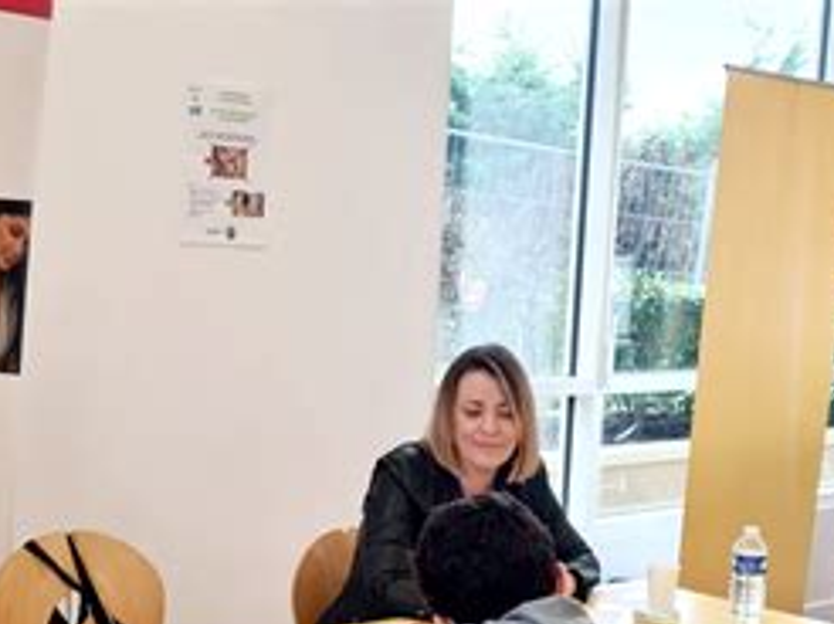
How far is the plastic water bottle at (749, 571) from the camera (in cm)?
319.2
